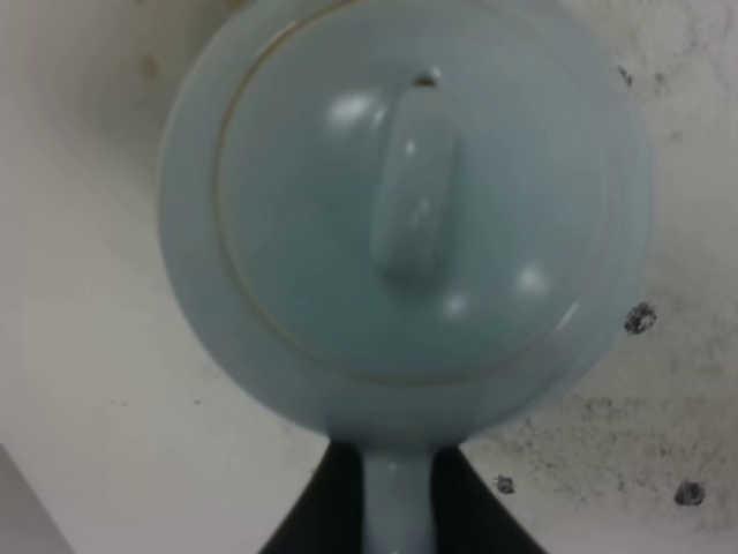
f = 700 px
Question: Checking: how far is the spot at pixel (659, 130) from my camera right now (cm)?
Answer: 18.4

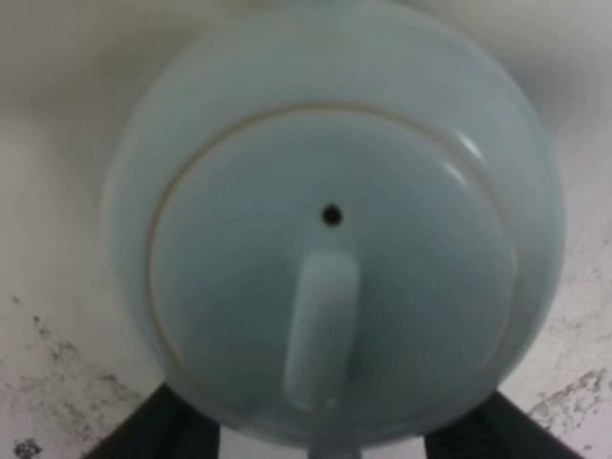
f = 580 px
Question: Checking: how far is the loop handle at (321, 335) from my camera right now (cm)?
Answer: 5.4

